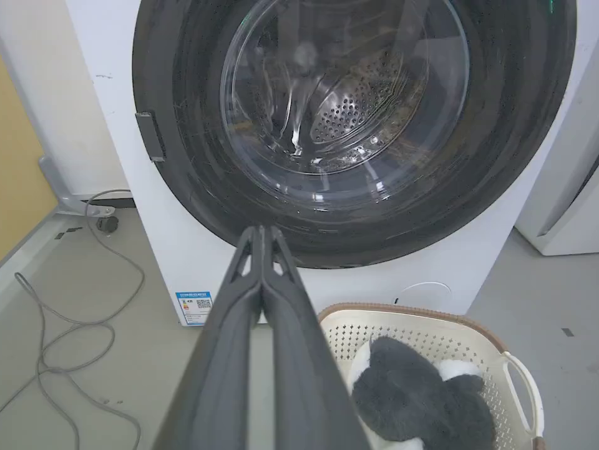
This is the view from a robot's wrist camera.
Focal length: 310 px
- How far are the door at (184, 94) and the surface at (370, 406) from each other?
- 511 mm
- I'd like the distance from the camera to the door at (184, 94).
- 346 mm
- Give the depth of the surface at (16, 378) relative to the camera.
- 577 mm
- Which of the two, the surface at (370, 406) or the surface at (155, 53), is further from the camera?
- the surface at (370, 406)
